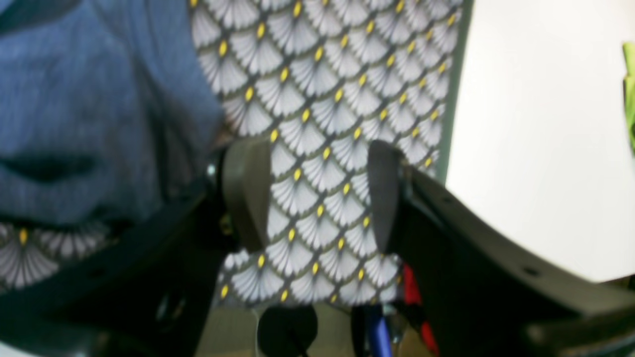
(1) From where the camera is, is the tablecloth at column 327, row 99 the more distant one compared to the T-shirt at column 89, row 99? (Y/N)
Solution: Y
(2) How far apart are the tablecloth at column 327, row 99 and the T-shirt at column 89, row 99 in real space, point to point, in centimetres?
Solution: 13.0 centimetres
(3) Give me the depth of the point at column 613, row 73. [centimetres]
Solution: 36.3 centimetres
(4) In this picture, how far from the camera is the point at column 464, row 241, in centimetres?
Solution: 6.3 centimetres
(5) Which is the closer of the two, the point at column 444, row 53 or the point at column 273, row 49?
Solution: the point at column 273, row 49
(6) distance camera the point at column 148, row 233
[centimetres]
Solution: 6.7 centimetres
